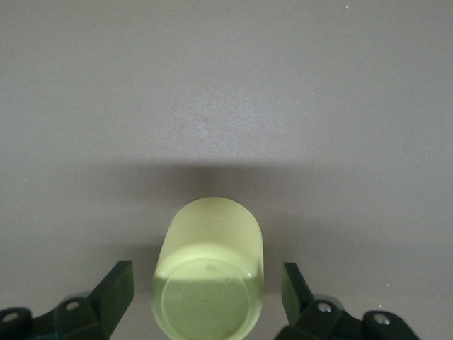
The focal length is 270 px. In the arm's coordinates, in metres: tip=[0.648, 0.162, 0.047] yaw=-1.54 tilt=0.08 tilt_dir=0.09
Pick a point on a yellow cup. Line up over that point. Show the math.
Yellow cup: at (209, 273)
Spot straight below the gripper: (210, 270)
Gap right in the picture ≈ 0.001 m
Gap up in the picture ≈ 0.012 m
Picture right, in the arm's axes = (cos(yaw), sin(yaw)) = (cos(-1.54), sin(-1.54)) = (0.031, -1.000)
Picture up, in the arm's axes = (-sin(yaw), cos(yaw)) = (1.000, 0.031)
Move = gap right · picture right + gap up · picture up = 0.001 · (0.031, -1.000) + 0.012 · (1.000, 0.031) = (0.012, -0.001) m
New position = tip + move = (0.648, 0.162) + (0.012, -0.001) = (0.660, 0.161) m
Distance to move = √(0.012² + (-0.001)²) = 0.012 m
Lined up before moving (within 0.02 m)? 0.012 < 0.02, so yes
